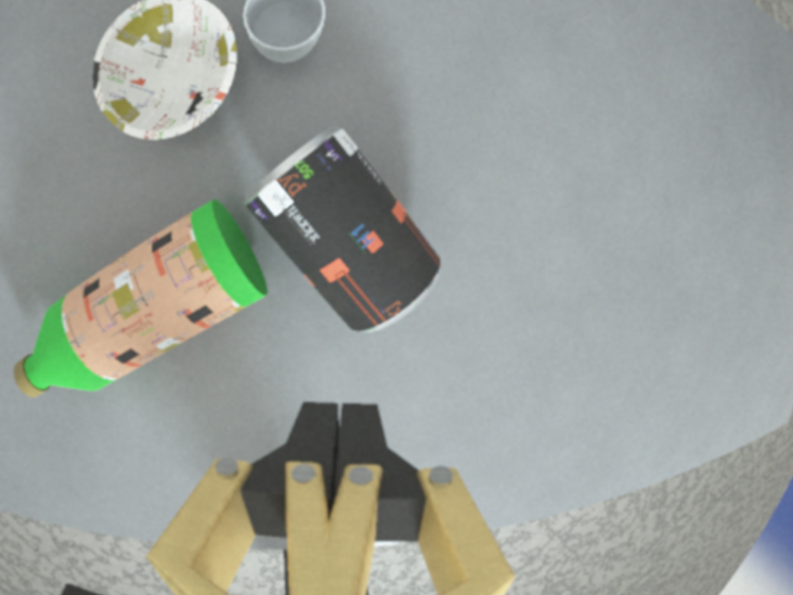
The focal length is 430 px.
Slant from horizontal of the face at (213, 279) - 9°
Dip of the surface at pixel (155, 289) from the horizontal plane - 11°
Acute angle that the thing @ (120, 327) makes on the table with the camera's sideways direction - 26°
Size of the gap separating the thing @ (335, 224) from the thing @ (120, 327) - 0.016 m
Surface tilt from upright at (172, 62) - 90°
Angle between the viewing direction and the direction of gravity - 21°
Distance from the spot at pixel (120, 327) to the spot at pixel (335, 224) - 0.140 m
